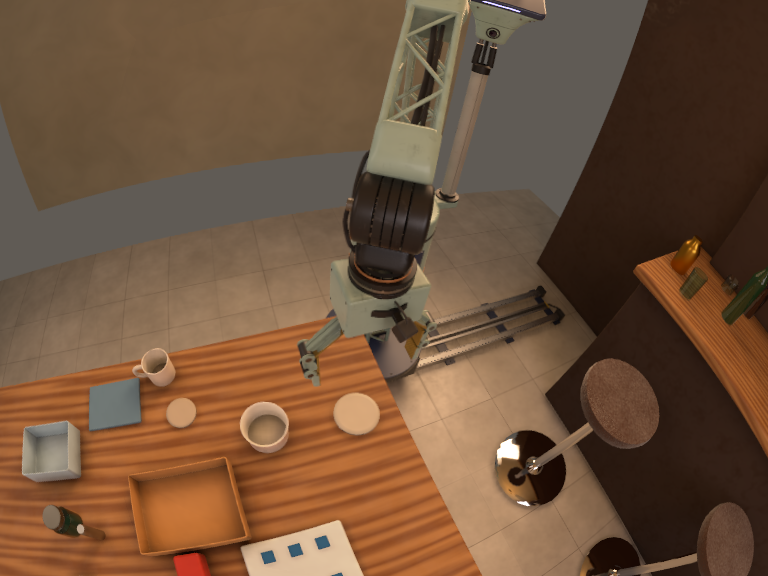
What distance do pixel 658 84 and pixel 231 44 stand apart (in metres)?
3.029

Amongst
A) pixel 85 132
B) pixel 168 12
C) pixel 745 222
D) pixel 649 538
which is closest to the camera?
pixel 745 222

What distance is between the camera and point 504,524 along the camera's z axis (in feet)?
4.587

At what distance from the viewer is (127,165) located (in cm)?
264.3

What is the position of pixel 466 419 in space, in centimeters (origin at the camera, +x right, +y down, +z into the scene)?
(42.4, 67.5, 177.3)

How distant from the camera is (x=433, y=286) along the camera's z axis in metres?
2.402

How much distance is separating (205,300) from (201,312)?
9.5 cm

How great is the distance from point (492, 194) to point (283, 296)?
89.70 inches

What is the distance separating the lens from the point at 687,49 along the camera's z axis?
3.826 feet

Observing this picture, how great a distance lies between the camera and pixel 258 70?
2.606 m

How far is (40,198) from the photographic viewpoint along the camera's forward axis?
233.8 centimetres

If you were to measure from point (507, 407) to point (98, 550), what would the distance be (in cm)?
188.2

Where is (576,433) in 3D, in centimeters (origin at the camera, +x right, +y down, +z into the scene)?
(78.6, 59.4, 127.8)

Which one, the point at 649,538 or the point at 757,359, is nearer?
the point at 757,359

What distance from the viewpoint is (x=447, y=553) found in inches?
24.79

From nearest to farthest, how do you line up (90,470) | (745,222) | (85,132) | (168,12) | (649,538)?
(90,470)
(745,222)
(649,538)
(168,12)
(85,132)

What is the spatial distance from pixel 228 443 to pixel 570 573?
1667mm

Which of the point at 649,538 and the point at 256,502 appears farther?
the point at 649,538

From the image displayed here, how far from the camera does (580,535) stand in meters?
1.352

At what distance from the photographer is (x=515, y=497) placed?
147.6 cm

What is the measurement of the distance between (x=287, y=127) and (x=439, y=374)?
2.585 metres

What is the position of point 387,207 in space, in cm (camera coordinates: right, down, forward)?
(0.4, -8.4, 37.6)

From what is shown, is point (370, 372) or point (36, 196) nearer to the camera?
point (370, 372)
